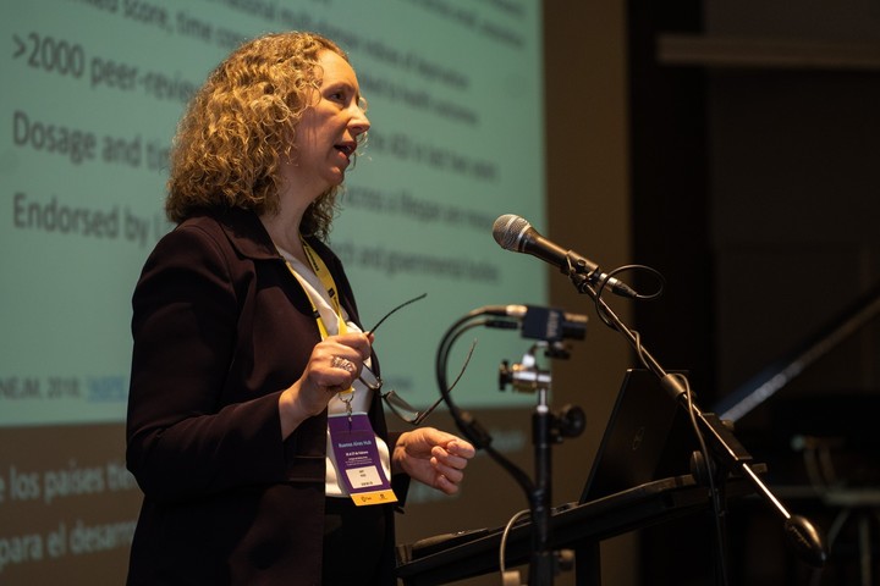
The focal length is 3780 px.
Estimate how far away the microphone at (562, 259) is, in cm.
494.4
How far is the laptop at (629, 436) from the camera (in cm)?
491.8
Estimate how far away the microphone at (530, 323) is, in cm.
466.7
